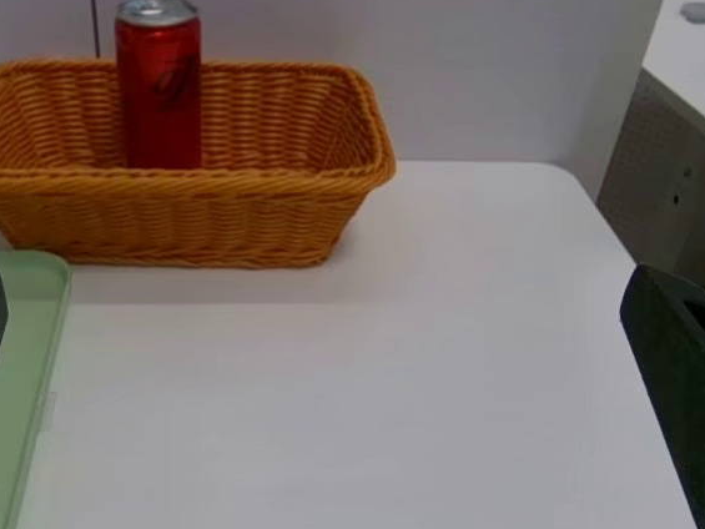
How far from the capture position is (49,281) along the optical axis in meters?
0.529

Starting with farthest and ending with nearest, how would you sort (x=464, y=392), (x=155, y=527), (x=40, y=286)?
1. (x=40, y=286)
2. (x=464, y=392)
3. (x=155, y=527)

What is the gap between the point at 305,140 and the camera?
26.29 inches

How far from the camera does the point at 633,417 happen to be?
491 mm

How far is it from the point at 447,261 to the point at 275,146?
0.172m

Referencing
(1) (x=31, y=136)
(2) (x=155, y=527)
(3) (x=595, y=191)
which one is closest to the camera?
(2) (x=155, y=527)

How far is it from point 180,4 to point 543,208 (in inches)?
13.06

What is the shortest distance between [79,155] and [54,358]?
0.774 ft

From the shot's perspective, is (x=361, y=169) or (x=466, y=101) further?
(x=466, y=101)

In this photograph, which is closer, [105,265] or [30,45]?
[105,265]

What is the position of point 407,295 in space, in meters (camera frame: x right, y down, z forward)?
(0.035, 0.022, 0.568)

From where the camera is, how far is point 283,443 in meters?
0.438

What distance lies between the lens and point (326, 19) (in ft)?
2.147

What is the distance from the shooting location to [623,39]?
0.706 meters

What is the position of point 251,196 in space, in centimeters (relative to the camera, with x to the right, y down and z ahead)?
(-6.4, -4.2, 50.1)

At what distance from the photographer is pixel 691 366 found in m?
0.105

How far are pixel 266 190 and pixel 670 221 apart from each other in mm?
842

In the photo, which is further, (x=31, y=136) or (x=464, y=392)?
(x=31, y=136)

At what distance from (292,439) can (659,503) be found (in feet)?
0.637

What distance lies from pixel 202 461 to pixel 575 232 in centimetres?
37.0

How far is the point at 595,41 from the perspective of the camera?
2.308ft

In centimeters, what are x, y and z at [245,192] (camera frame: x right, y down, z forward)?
(-6.7, -4.4, 49.8)

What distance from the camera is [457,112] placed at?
2.359 feet
